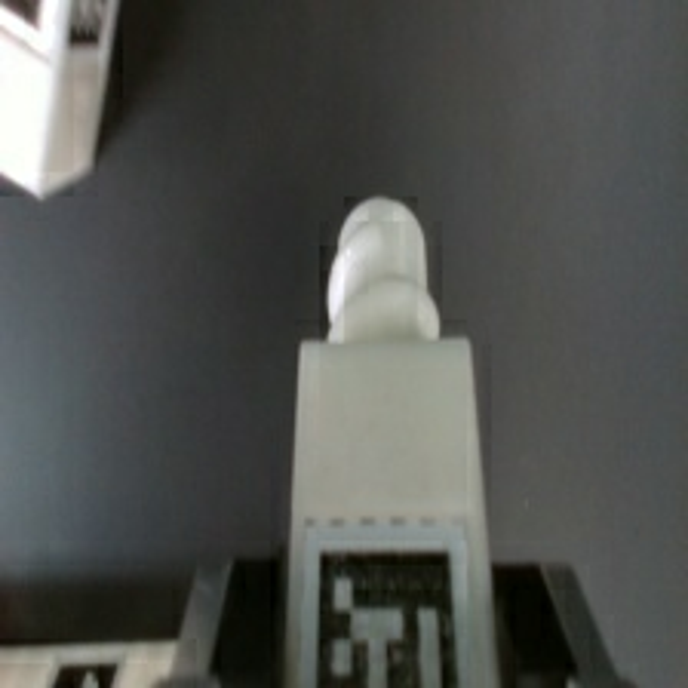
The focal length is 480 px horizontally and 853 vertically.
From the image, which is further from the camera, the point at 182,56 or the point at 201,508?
the point at 201,508

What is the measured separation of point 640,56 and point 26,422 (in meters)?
0.209

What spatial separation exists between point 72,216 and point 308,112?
0.244ft

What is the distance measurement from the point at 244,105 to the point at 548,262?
10.4 centimetres

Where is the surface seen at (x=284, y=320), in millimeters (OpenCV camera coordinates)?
(-22, -3, 161)

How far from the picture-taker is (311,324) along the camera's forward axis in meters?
0.162

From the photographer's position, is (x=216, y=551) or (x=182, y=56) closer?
(x=182, y=56)

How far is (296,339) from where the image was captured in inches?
6.39

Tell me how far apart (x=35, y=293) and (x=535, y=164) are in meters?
0.161

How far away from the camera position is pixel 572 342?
0.564ft

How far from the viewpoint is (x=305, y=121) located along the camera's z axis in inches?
5.90

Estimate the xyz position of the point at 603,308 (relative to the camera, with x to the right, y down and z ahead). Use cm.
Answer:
(8.9, -0.6, 17.0)

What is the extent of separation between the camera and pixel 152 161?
0.485 ft

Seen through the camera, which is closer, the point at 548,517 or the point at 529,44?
the point at 529,44

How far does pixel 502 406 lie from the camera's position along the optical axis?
0.571 ft

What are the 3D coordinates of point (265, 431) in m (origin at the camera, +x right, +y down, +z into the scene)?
(-0.029, 0.018, 0.167)

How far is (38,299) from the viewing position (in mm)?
152

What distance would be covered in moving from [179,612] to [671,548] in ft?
0.625

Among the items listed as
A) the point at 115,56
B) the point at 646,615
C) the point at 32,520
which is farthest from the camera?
the point at 646,615

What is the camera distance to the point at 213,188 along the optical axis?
15.1 cm

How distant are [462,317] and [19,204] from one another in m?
0.141

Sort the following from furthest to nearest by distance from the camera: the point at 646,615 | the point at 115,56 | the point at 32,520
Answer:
the point at 646,615, the point at 32,520, the point at 115,56

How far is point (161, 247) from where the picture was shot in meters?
0.153
